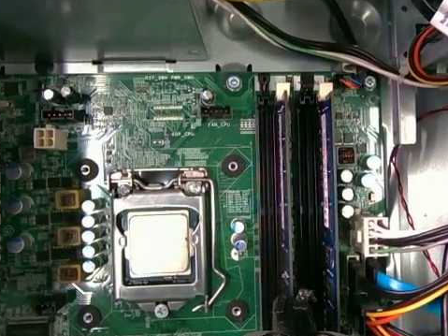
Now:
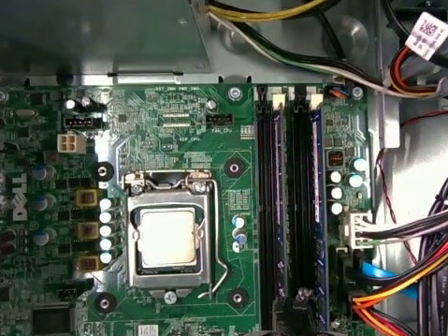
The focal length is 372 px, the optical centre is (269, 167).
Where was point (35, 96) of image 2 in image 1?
[9, 86]
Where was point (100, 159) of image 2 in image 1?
[83, 156]
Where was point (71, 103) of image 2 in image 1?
[49, 93]
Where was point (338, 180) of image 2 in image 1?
[349, 179]
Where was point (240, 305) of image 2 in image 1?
[240, 319]
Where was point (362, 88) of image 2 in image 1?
[375, 77]
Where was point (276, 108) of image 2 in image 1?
[280, 98]
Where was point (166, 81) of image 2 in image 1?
[158, 70]
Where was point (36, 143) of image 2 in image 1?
[11, 138]
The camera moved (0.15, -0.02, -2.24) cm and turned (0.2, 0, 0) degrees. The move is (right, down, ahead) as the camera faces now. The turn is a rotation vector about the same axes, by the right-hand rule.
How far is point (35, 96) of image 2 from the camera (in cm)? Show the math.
Same point in image 1: (9, 86)
Lens distortion: small
Corrected for the turn = (9, 86) rotated by (-0.2, 0, 0) degrees = (9, 87)
Disparity in x = 9 - 35 = -26 px
Pixels from centre = 9 - 269 = -260 px
Depth = (focal length * move right - pixels from centre * move ahead) / disparity = (372 * 0.15 - (-260) * (-2.24)) / (-26) = (55.8 - 582.4) / (-26) = -526.6 / (-26) = 20.3 cm
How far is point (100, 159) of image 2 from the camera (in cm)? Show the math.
Same point in image 1: (83, 156)
Lens distortion: small
Corrected for the turn = (83, 156) rotated by (-0.2, 0, 0) degrees = (83, 157)
Disparity in x = 83 - 100 = -17 px
Pixels from centre = 83 - 269 = -186 px
Depth = (focal length * move right - pixels from centre * move ahead) / disparity = (372 * 0.15 - (-186) * (-2.24)) / (-17) = (55.8 - 416.64) / (-17) = -360.84 / (-17) = 21.2 cm
